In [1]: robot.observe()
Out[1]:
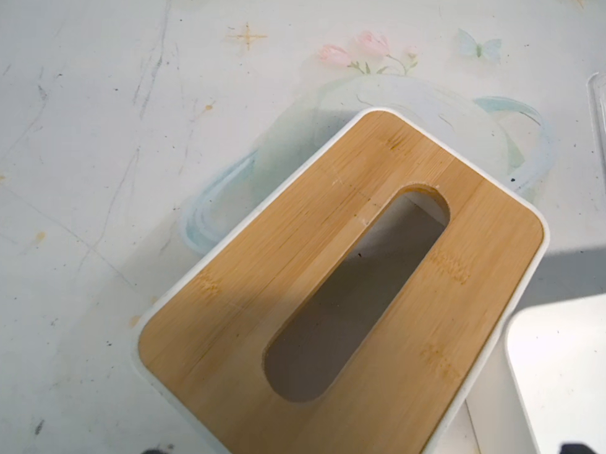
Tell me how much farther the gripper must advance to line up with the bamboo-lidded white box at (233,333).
Still 6.8 centimetres.
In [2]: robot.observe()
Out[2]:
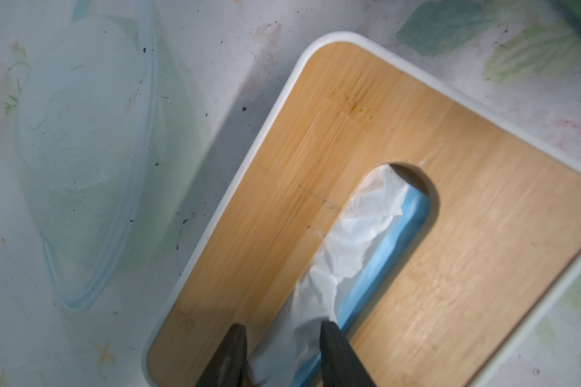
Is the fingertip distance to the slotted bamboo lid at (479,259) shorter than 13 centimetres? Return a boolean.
True
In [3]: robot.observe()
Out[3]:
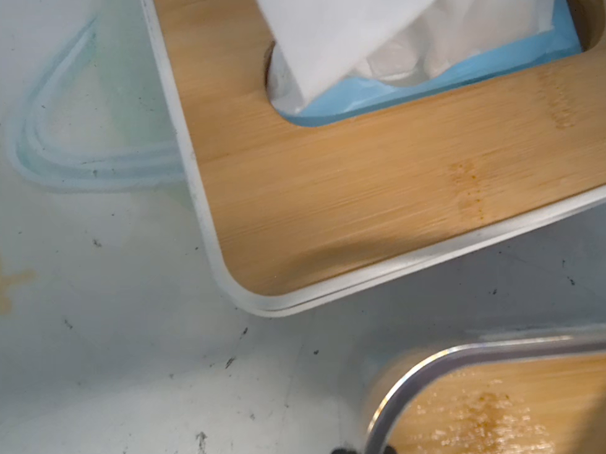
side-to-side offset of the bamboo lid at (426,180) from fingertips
1.8 centimetres right, approximately.
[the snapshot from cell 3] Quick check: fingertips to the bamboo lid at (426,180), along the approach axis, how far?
5.4 centimetres in the pointing direction.
